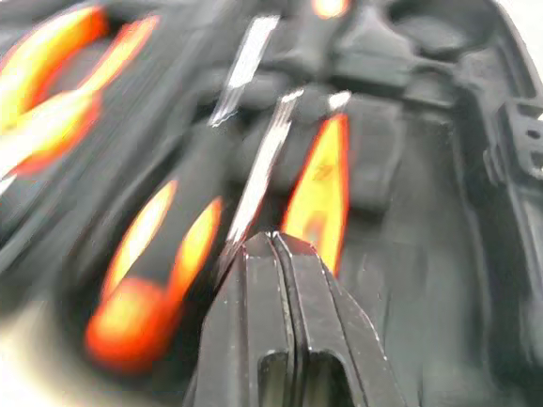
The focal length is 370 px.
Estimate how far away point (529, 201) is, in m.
0.128
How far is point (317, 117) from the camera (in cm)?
15.0
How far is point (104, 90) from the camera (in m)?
0.146
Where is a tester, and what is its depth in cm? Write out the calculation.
Location: (318, 192)
Edge pixels: (296, 186), (349, 196)
Apparent size = √((349 − 296)² + (196 − 186)²) = 54 px
Real size ≈ 2.0 cm
Depth = focal length × real size / apparent size = 370 × 2.0 / 54 = 13.7 cm
